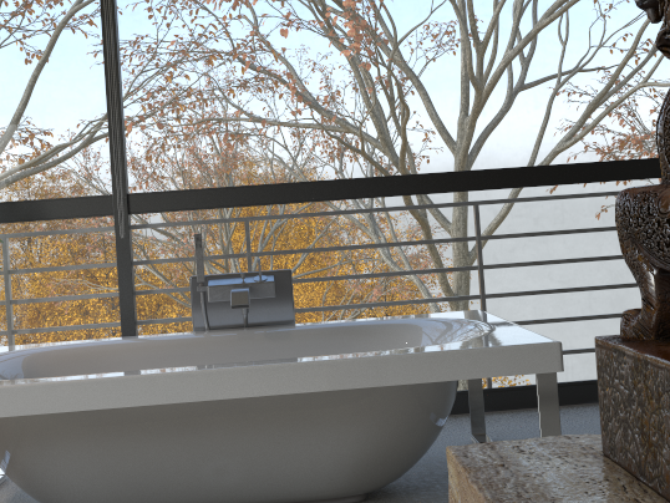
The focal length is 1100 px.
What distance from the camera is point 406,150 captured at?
17.6 meters

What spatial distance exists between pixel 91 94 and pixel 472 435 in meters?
3.59

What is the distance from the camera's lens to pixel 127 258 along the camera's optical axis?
16.0 ft

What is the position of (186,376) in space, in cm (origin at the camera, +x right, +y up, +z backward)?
(-40, -33, -299)

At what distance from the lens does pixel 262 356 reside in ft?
13.5

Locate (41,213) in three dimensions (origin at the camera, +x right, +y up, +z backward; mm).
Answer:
(-1278, 168, -4867)

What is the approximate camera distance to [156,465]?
10.7ft

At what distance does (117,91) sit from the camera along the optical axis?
4.85m

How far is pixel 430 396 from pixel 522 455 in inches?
104

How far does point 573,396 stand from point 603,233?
201 cm

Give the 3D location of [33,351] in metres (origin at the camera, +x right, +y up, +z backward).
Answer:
(-1.09, -0.36, -4.05)

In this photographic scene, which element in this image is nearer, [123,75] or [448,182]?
[448,182]

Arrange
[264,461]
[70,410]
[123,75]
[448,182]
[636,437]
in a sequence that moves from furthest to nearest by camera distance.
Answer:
[123,75] > [448,182] > [264,461] > [70,410] > [636,437]

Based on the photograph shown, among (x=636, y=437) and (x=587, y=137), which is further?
(x=587, y=137)

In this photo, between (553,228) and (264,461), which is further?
(553,228)

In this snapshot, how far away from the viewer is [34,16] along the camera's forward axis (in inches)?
272

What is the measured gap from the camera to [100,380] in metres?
2.98

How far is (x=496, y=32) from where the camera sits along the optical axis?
57.4 ft

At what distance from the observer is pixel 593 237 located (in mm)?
6801

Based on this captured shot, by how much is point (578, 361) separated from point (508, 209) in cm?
1222

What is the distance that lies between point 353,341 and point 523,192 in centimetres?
281

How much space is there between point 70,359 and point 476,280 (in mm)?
3169

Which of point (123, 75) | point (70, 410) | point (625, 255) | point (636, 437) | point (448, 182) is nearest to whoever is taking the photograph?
point (636, 437)
